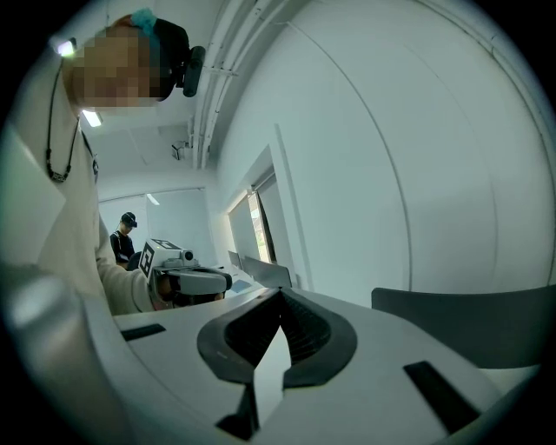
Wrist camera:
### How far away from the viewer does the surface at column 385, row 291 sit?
27.9 centimeters

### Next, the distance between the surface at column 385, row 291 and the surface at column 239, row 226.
204.5 centimeters

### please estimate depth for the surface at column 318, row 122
50.7 centimeters

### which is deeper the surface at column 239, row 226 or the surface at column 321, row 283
the surface at column 239, row 226

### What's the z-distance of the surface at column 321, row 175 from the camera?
55.3 centimeters

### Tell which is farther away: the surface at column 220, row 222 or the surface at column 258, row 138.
the surface at column 220, row 222

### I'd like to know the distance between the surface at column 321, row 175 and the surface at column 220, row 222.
232.1 centimeters

